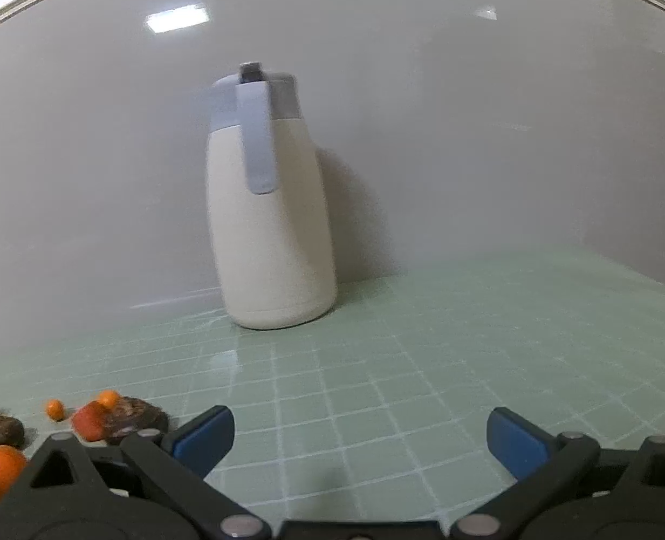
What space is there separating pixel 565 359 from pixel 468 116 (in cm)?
36.9

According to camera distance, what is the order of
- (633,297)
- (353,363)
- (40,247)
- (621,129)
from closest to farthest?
(353,363)
(633,297)
(40,247)
(621,129)

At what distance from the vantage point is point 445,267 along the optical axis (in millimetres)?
539

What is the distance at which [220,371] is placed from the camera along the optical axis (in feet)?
1.084

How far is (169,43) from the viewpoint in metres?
0.440

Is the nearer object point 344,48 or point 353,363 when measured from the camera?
point 353,363

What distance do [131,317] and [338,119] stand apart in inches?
15.15

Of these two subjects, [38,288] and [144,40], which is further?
[38,288]

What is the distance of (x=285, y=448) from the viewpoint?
0.225m

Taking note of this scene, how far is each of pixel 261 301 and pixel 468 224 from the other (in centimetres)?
31.6

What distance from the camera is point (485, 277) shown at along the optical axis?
0.486m

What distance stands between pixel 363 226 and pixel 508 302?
0.697 feet

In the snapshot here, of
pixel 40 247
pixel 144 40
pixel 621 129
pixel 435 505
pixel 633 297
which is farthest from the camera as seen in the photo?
pixel 621 129

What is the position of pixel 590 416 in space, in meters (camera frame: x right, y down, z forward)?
(0.163, 0.089, 0.203)

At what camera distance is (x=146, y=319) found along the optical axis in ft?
1.606

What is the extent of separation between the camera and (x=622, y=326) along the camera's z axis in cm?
30.6

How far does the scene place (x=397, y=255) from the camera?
53.8 centimetres

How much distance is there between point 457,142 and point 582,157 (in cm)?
23.4

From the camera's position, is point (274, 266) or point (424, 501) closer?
point (424, 501)

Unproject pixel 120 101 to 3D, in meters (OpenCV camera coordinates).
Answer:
(-0.283, -0.230, 0.449)

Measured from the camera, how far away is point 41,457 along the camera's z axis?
0.219ft

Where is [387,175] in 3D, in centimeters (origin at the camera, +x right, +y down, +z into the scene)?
(7.0, -12.4, 51.2)

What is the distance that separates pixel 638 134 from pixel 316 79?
0.582 meters
